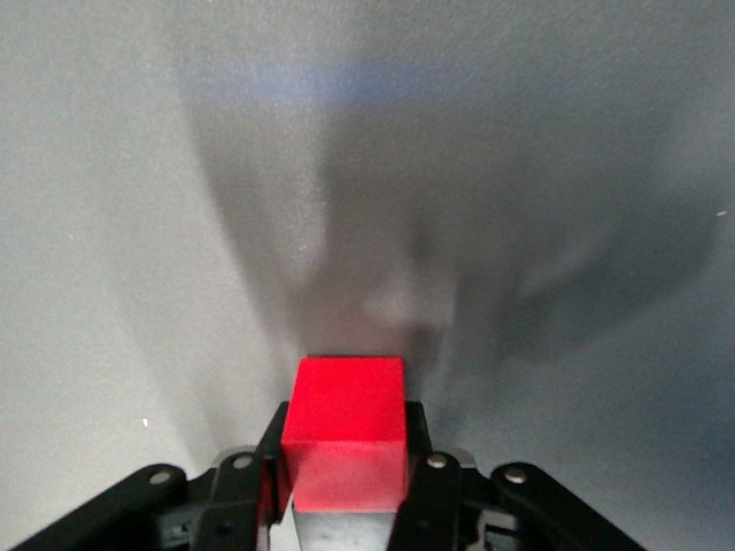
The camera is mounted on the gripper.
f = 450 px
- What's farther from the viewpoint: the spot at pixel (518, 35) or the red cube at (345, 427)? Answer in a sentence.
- Of the two, the spot at pixel (518, 35) and the red cube at (345, 427), the farther is the red cube at (345, 427).
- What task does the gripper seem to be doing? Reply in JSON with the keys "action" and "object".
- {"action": "gripping", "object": "red block"}
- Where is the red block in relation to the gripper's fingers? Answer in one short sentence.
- The red block is between the two black fingers of the gripper.
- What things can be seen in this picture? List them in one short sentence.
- A red block, a black two-fingered gripper and a plain grey surface with shadows on it are in view.
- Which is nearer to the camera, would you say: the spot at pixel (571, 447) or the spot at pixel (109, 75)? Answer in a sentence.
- Between the spot at pixel (571, 447) and the spot at pixel (109, 75), the lens is nearest to the spot at pixel (109, 75).
